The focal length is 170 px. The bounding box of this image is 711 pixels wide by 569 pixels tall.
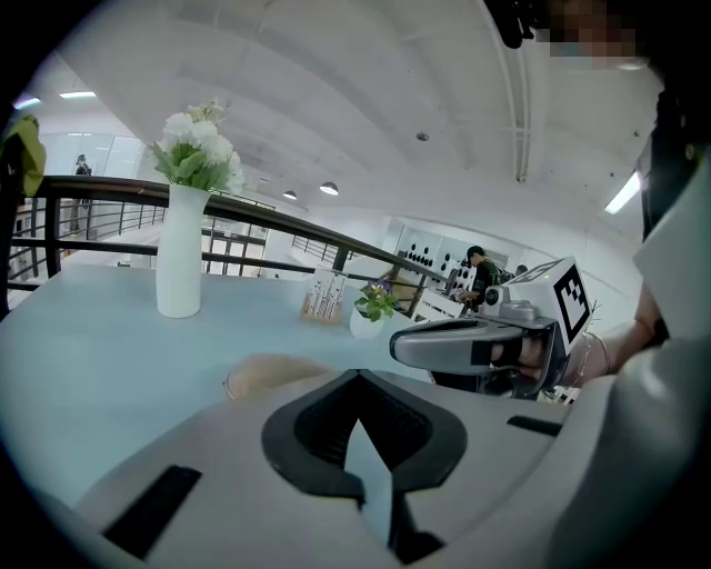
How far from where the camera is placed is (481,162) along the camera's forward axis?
247.4 cm

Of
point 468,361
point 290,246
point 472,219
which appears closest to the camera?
point 468,361

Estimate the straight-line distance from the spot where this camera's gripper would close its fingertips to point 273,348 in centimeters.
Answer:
23.9

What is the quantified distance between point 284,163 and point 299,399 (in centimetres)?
586.5

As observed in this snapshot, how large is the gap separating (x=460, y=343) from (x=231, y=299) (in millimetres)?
477

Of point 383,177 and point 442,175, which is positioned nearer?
point 442,175

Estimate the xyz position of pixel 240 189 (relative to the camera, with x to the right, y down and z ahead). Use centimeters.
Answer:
(-20.8, -17.5, 24.3)

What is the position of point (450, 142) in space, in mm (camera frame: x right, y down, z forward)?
(1815, -2765, 2389)

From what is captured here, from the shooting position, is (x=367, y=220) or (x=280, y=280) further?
(x=367, y=220)

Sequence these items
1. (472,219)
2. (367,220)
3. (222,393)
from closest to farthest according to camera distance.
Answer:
(222,393)
(472,219)
(367,220)

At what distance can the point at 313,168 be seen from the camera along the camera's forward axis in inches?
169.94

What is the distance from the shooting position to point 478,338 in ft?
0.322

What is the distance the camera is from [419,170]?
3517 mm

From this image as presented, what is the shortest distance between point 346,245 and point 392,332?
610 mm

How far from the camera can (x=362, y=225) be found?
4864mm

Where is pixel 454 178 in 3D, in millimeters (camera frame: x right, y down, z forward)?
(2242, -2454, 3105)

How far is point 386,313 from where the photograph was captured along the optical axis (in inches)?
16.32

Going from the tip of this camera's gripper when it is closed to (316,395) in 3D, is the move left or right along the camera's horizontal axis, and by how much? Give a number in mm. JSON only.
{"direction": "left", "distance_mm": 27}

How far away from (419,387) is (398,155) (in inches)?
182.11

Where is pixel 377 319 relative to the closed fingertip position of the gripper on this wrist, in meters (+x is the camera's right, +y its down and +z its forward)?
(0.044, 0.029, 0.298)

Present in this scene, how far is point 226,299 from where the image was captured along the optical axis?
0.364 meters

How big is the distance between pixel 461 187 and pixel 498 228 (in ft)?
3.972

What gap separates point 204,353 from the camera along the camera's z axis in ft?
0.644

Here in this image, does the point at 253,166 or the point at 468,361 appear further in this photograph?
the point at 253,166

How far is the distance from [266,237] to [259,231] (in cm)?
33.4

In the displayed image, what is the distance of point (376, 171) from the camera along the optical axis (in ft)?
13.496

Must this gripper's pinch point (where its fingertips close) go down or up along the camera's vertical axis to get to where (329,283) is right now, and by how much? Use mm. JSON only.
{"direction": "up", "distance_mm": 60}
